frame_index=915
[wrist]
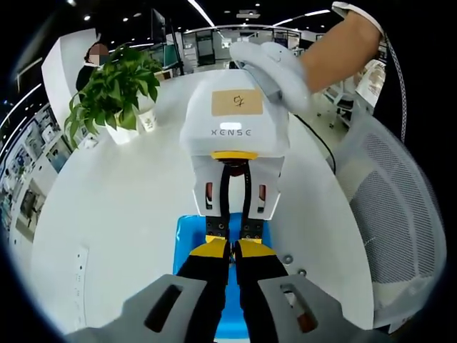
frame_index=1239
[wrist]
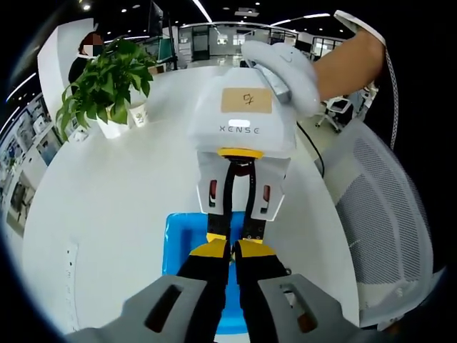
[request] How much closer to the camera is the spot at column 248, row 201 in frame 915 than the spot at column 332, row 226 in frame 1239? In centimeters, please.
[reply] 9.1 centimetres
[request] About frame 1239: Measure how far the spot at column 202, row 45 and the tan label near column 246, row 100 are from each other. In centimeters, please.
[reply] 592.8 centimetres
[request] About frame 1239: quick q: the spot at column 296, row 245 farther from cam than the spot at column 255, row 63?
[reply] Yes
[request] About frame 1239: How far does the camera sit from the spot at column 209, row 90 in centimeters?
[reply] 7.3 centimetres
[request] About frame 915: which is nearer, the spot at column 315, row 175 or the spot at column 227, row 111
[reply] The spot at column 227, row 111
